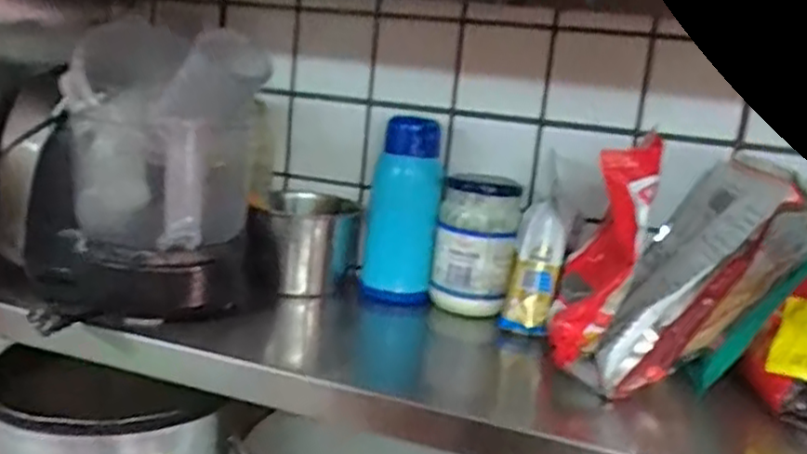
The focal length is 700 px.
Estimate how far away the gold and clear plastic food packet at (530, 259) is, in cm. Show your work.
Edges: (552, 199), (519, 334)
True span ≈ 13.9 cm
Span in pixels = √((552 - 519)² + (334 - 199)²) = 139 px
Depth = focal length · true span / span in pixels = 700 · 13.9 / 139 = 70.0 cm
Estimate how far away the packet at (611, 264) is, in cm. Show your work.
Edges: (646, 135), (571, 364)
True span ≈ 21.7 cm
Span in pixels = √((646 - 571)² + (364 - 135)²) = 241 px
Depth = focal length · true span / span in pixels = 700 · 21.7 / 241 = 63.0 cm
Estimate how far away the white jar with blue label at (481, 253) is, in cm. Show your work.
Edges: (487, 174), (463, 316)
True span ≈ 15.4 cm
Span in pixels = √((487 - 463)² + (316 - 174)²) = 144 px
Depth = focal length · true span / span in pixels = 700 · 15.4 / 144 = 74.9 cm
